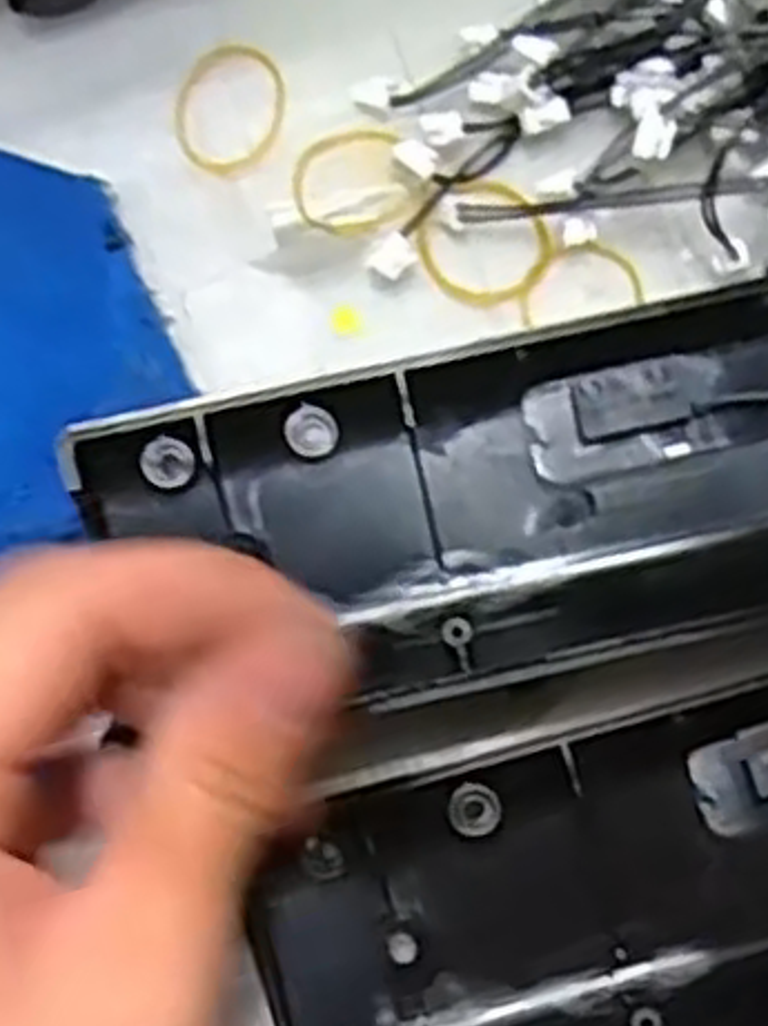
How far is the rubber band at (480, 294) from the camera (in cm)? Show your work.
Opposite edges: (409, 241), (558, 241)
True span ~ 3.4 cm
Span in the image = 558 - 409 = 149 px
Focal length ~ 1360 px
Distance = focal length * true span / span in the image = 1360 * 3.4 / 149 = 31.0 cm
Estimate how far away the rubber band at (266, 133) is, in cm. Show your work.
Opposite edges: (227, 42), (227, 178)
True span ~ 3.2 cm
Span in the image = 178 - 42 = 136 px
Distance = focal length * true span / span in the image = 1360 * 3.2 / 136 = 32.0 cm
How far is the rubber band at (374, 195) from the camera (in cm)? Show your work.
Opposite edges: (289, 191), (412, 191)
True span ~ 2.9 cm
Span in the image = 412 - 289 = 123 px
Distance = focal length * true span / span in the image = 1360 * 2.9 / 123 = 32.1 cm
